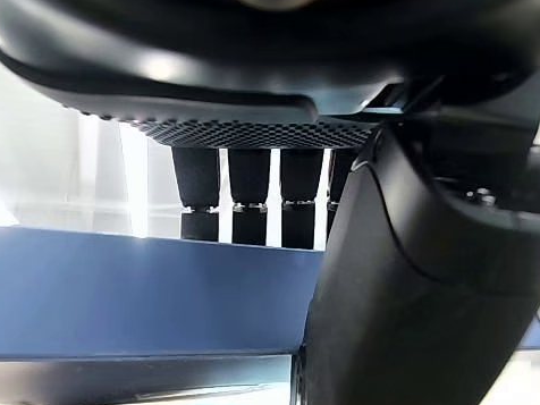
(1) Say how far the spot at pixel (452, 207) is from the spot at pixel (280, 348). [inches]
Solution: It comes to 2.6 in.
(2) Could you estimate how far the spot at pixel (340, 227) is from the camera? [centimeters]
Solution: Around 6.9 cm.
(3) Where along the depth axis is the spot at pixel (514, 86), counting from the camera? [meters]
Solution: Somewhere near 0.051 m.
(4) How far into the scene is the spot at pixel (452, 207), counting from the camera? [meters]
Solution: That's 0.050 m.
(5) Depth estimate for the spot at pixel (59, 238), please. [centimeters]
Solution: Looks like 9.9 cm.
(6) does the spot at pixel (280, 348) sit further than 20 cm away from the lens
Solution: no
